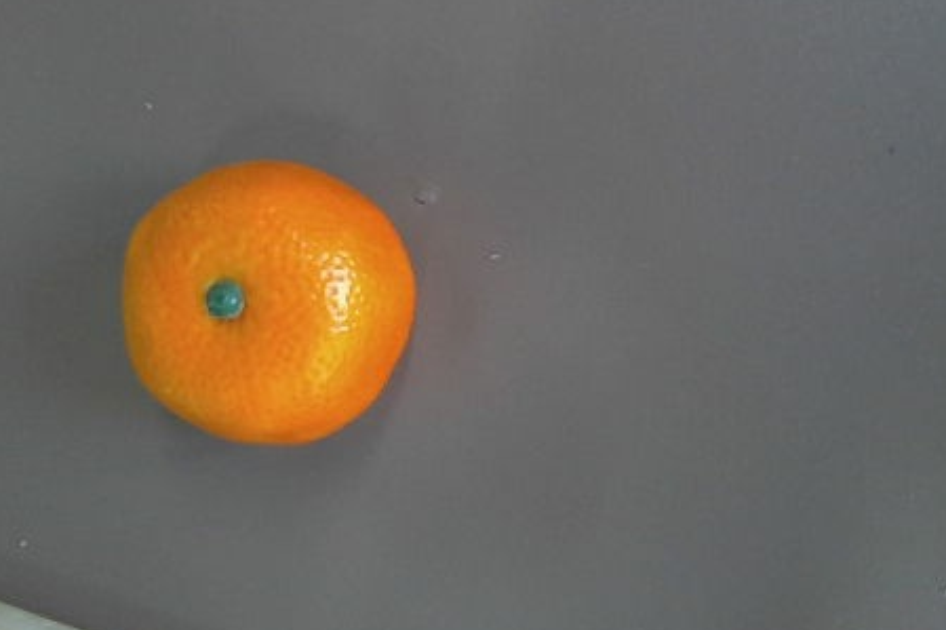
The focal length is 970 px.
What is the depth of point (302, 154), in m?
0.284
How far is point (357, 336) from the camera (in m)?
0.233
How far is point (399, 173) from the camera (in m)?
0.279
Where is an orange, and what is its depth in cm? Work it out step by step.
Pixel: (268, 287)
Edges: (123, 302), (414, 302)
Apparent span = 414 - 123 = 291 px
True span ≈ 7.0 cm
Distance = focal length × true span / apparent span = 970 × 7.0 / 291 = 23.3 cm
